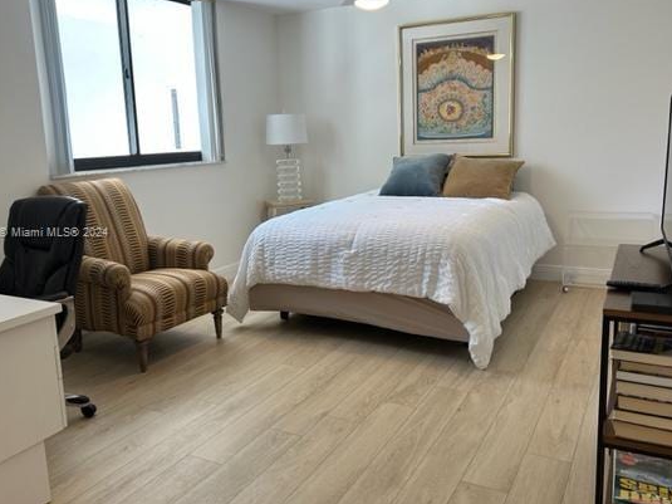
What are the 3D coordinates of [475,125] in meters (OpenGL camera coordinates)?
(1.13, 1.03, -4.66)

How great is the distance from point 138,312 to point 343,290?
1106mm

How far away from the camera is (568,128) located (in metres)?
4.36

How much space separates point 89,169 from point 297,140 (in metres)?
1.78

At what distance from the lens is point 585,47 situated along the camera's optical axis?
166 inches

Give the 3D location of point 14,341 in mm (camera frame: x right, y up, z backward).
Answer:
(-1019, -282, -1855)

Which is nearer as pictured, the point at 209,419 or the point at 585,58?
the point at 209,419

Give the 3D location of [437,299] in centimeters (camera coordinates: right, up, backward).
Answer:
(51, -24, -295)

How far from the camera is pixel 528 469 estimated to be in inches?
83.2

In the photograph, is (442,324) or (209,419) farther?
(442,324)

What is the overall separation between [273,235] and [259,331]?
0.65 meters

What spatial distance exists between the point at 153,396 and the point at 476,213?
2049mm

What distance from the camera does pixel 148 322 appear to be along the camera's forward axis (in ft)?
9.90

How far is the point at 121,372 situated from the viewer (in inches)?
121

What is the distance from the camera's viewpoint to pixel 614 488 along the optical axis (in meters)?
1.76

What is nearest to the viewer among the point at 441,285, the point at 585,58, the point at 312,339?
the point at 441,285

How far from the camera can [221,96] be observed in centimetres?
480

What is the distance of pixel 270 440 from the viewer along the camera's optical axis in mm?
2361

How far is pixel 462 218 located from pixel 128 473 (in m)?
2.12

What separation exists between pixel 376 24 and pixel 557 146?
1.83m

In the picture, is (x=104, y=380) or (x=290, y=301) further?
(x=290, y=301)

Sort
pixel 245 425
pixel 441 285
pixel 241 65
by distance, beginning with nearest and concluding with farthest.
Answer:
pixel 245 425 → pixel 441 285 → pixel 241 65

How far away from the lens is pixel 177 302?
318cm
